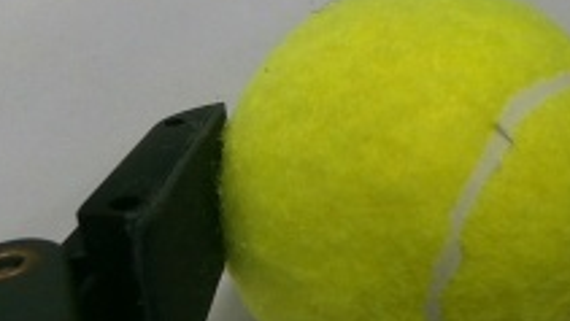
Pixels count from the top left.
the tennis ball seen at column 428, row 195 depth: 0.060 m
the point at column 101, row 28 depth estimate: 0.163 m
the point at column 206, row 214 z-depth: 0.089 m
